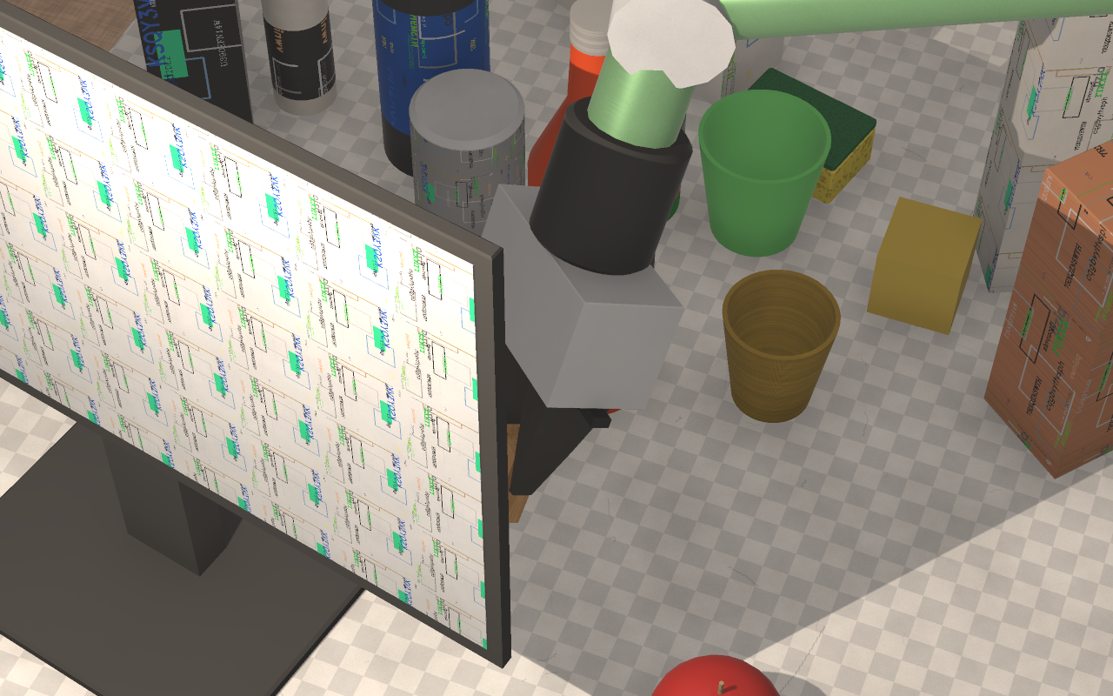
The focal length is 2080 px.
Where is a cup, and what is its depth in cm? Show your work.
Position in the image: (777, 329)
Edges: (776, 270), (792, 417)
Size in pixels = sqrt((792 - 776)^2 + (417 - 270)^2) = 148 px
Actual size ≈ 9.3 cm
Distance from the camera = focal length * actual size / size in pixels = 2080 * 9.3 / 148 = 130.7 cm
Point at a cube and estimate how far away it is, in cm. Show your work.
Position in the image: (923, 265)
Edges: (906, 323), (939, 207)
Size in pixels = sqrt((939 - 906)^2 + (323 - 207)^2) = 121 px
Actual size ≈ 7.8 cm
Distance from the camera = focal length * actual size / size in pixels = 2080 * 7.8 / 121 = 134.1 cm
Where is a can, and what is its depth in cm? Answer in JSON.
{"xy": [466, 143], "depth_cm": 130.6}
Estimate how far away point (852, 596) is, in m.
1.223
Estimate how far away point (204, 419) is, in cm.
104.8
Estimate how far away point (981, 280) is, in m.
1.381
